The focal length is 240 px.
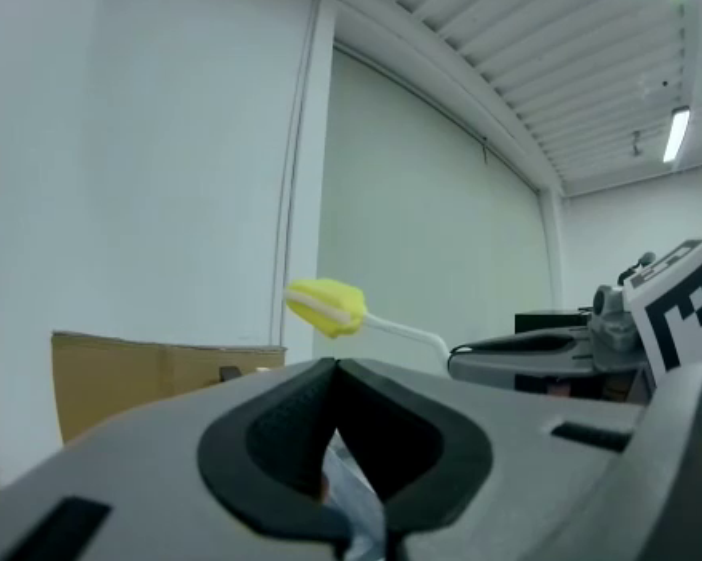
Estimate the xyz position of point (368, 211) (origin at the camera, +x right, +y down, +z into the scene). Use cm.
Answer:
(9.1, -34.4, 117.2)

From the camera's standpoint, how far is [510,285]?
7.258ft

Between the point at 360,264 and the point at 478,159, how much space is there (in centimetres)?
189.5

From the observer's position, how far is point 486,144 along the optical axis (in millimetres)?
2211

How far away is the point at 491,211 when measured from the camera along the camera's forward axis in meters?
2.064

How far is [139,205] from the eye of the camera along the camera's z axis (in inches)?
18.75

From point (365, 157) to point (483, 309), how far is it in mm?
1474

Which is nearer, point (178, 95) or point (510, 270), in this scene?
point (178, 95)

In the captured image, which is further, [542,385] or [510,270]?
[510,270]

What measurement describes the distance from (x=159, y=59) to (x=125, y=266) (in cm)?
69.0

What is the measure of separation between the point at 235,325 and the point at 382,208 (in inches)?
36.54

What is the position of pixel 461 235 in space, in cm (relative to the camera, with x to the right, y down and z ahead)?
(81.6, -31.4, 167.7)

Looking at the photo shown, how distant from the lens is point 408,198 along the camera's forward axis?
4.455 ft

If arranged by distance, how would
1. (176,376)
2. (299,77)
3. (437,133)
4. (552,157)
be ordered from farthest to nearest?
(552,157)
(437,133)
(299,77)
(176,376)

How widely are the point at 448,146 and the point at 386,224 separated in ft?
3.670

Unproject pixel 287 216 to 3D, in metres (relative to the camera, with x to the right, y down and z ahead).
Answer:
(-0.200, -0.198, 0.717)

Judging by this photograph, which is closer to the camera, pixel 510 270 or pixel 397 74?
pixel 397 74

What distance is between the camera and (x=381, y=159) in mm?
1252

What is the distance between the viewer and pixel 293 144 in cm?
73.6

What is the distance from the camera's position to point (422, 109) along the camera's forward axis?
5.146 feet

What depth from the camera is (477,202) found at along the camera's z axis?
1899mm

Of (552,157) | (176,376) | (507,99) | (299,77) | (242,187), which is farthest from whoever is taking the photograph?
(552,157)

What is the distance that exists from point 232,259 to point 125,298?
0.299 meters
